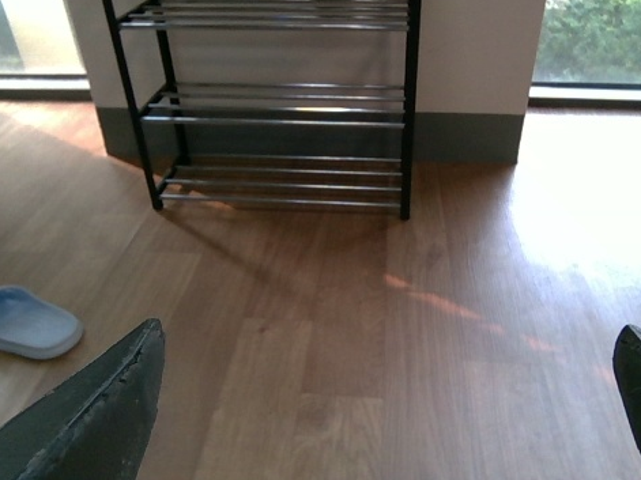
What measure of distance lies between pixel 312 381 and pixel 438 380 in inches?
6.53

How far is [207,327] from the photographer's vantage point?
807 mm

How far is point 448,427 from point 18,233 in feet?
2.748

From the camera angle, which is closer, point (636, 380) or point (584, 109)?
point (636, 380)

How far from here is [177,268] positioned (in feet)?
3.012

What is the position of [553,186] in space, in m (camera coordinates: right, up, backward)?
(0.467, 0.107, -1.061)

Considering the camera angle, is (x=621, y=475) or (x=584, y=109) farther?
(x=584, y=109)

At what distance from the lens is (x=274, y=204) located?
1.059 meters

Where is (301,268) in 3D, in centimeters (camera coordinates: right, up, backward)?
(-3.1, -4.6, -89.9)

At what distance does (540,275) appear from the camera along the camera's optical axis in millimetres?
856

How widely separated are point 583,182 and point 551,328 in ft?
1.420

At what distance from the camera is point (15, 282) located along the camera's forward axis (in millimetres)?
911

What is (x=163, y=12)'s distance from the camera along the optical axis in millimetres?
1030

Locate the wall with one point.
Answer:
(481, 6)

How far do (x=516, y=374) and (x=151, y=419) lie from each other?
0.693 meters

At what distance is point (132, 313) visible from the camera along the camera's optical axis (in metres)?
0.838

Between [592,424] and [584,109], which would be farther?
[584,109]

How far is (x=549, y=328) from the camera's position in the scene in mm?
767
